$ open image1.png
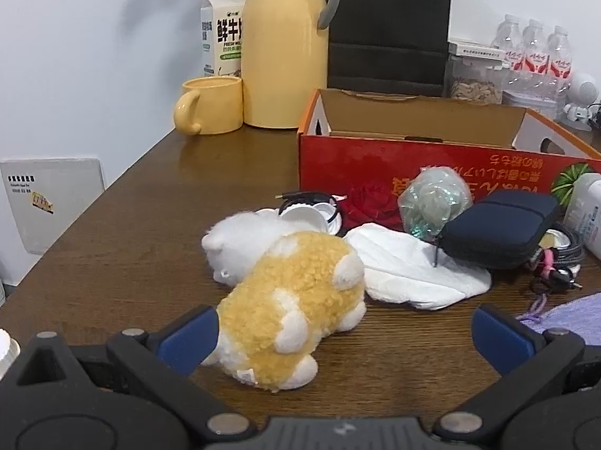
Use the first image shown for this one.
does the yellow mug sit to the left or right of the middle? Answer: left
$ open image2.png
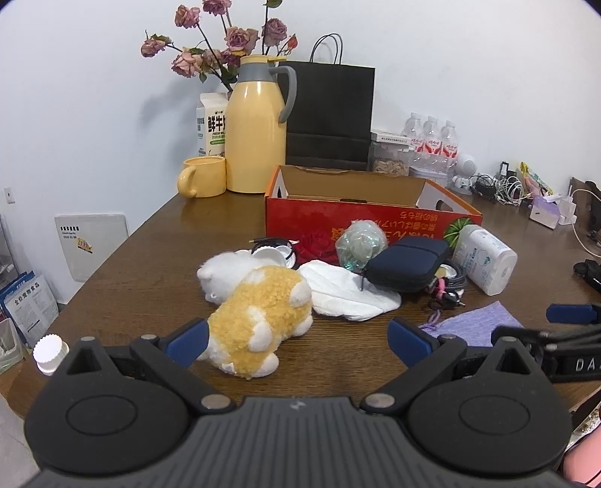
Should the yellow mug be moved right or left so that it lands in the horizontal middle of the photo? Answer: right
